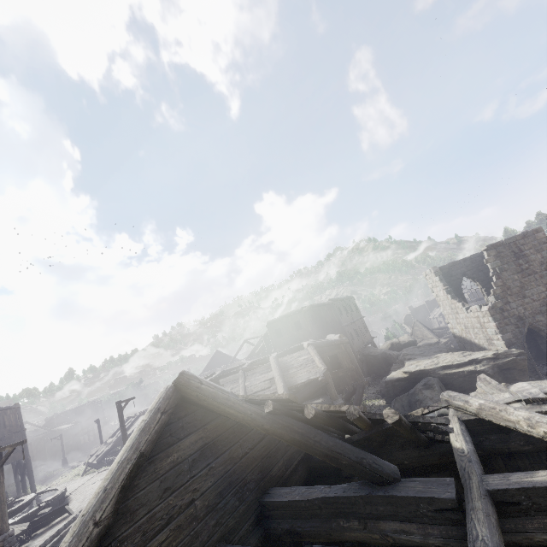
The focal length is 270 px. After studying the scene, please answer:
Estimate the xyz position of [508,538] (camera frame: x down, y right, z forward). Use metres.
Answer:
(4.00, 3.55, 4.12)

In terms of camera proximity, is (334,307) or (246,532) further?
(334,307)

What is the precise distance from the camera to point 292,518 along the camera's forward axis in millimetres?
5816

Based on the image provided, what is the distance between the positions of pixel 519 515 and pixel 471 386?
15.1 meters

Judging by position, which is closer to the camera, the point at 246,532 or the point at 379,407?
the point at 246,532

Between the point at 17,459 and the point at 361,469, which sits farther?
the point at 17,459

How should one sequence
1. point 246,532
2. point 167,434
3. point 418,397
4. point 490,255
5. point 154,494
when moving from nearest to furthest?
point 154,494 < point 167,434 < point 246,532 < point 418,397 < point 490,255

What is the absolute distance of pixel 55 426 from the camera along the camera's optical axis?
6034cm

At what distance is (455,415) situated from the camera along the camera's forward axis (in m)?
6.83

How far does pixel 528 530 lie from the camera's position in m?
4.04

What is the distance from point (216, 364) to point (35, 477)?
99.2 ft

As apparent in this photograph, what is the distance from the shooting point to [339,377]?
17.0 meters

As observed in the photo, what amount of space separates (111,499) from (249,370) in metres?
13.3

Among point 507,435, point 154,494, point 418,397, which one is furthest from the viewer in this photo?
point 418,397

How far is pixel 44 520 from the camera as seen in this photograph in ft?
48.1

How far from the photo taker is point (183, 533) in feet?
15.4

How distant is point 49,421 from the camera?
65.4 metres

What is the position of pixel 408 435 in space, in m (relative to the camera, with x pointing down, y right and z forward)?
(3.01, 2.50, 5.09)

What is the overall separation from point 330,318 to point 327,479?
20255 millimetres

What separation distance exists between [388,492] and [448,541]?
3.19ft

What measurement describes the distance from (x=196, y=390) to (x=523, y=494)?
5.57 meters

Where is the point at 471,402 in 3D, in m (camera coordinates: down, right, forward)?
(3.06, 4.71, 6.51)

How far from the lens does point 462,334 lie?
2228 cm
